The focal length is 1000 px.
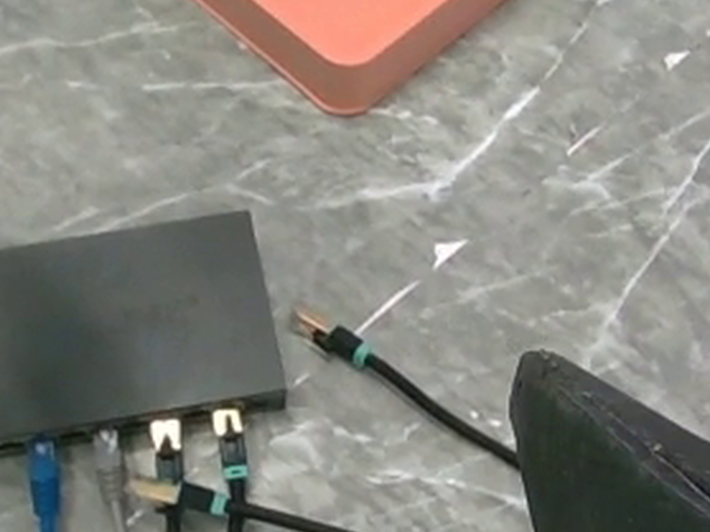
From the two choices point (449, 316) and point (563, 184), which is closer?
point (449, 316)

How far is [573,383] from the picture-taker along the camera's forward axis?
0.13m

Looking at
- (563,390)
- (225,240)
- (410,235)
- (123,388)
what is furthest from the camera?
(410,235)

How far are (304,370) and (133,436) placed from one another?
8.9cm

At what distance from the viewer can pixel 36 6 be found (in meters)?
0.60

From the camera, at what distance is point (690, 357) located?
1.691 ft

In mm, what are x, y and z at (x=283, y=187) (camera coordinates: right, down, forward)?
(-39, -43, 546)

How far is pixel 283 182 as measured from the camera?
0.55 m

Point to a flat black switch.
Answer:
[108,324]

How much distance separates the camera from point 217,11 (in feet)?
1.96

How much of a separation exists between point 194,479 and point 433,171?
0.700 ft

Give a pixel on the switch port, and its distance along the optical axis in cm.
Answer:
(258,406), 47.3 cm

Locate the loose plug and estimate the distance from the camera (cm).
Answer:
(314,329), 49.8 cm

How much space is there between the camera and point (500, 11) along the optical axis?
0.62 m

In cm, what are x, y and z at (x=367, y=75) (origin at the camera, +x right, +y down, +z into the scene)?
(0.6, -10.5, 55.2)

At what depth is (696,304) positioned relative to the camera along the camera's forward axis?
53.0cm

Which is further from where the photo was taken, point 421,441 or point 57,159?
point 57,159

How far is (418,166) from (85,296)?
197mm

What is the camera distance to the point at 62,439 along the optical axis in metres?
0.46

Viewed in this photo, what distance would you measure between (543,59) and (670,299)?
16.4 centimetres
